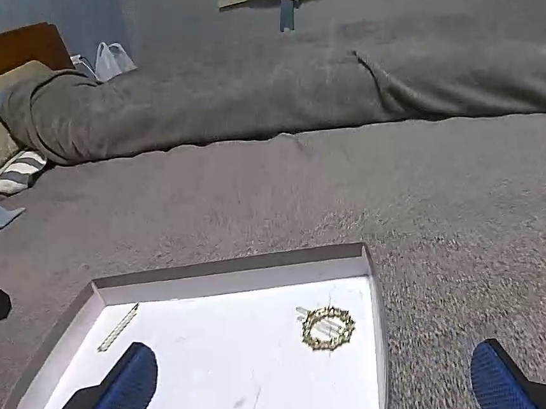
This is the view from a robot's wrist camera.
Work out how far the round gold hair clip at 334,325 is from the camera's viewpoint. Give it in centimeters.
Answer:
~29.9 centimeters
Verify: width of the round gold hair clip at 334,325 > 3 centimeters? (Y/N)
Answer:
Y
